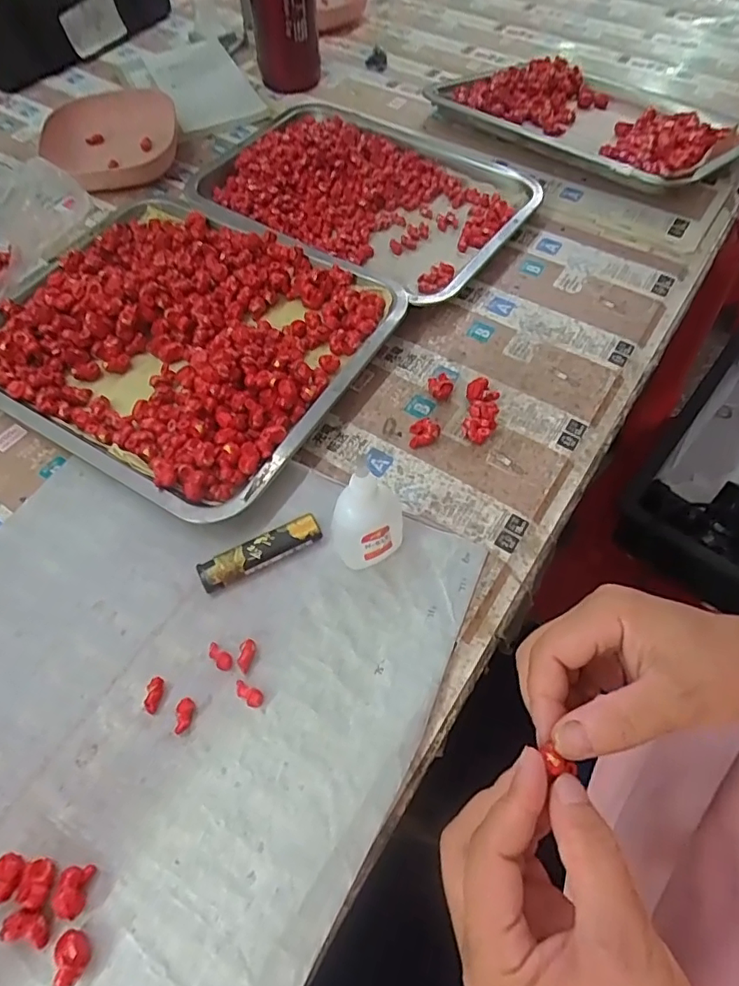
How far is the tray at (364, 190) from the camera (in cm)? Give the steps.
Opposite edges: (188, 190), (542, 197)
Real span: about 34.7 cm
Span in pixels = sqrt((542 - 188)^2 + (197 - 190)^2) = 354 px
Focal length: about 540 px
Depth = focal length * real span / span in pixels = 540 * 34.7 / 354 = 52.9 cm
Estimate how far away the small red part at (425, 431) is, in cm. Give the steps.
Opposite edges: (425, 417), (424, 447)
Real span: about 2.2 cm
Span in pixels = sqrt((425 - 424)^2 + (447 - 417)^2) = 30 px
Depth = focal length * real span / span in pixels = 540 * 2.2 / 30 = 39.6 cm
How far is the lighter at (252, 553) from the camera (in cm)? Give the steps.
Opposite edges: (200, 581), (317, 523)
Real span: about 8.4 cm
Span in pixels = sqrt((317 - 200)^2 + (581 - 523)^2) = 131 px
Depth = focal length * real span / span in pixels = 540 * 8.4 / 131 = 34.6 cm
